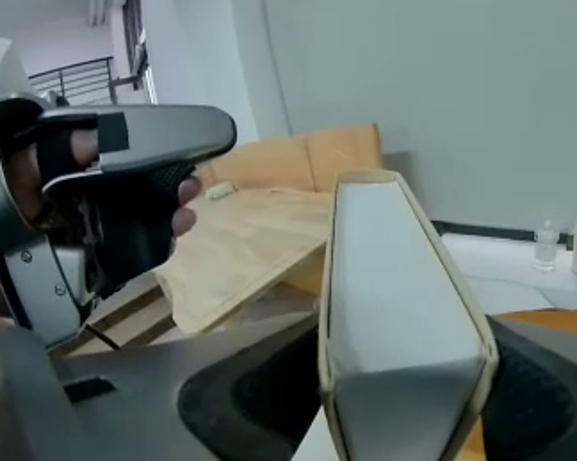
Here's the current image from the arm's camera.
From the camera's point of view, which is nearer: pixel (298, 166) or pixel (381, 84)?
It looks like pixel (381, 84) is nearer.

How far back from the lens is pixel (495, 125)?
Roughly 69.7 centimetres.

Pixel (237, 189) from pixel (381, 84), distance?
I'd say 111.6 centimetres.

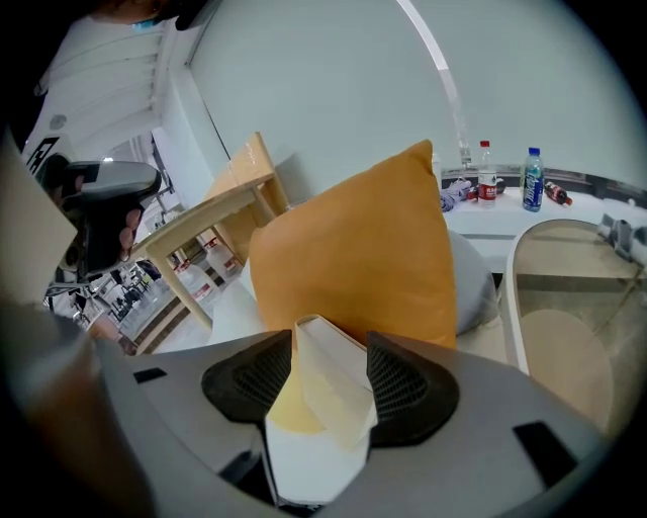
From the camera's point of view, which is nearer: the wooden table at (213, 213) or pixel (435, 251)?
It looks like pixel (435, 251) is nearer.

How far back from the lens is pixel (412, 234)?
Roughly 16.1 centimetres.

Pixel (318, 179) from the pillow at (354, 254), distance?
I'd say 85.3 centimetres.

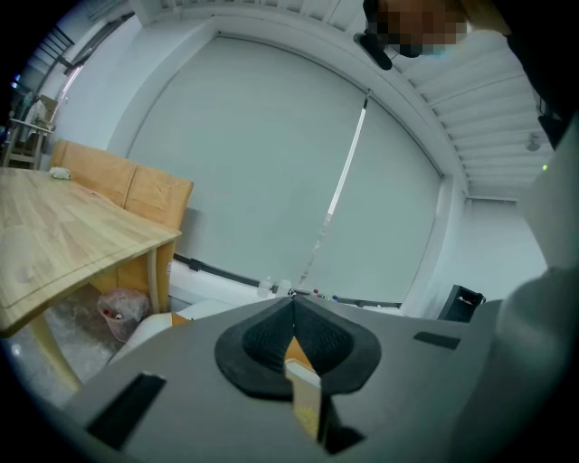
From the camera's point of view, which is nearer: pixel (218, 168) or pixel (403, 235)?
It looks like pixel (218, 168) is nearer.

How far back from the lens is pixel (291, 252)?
Roughly 101.3 centimetres.

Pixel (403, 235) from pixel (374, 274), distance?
I'd say 57.9 centimetres.

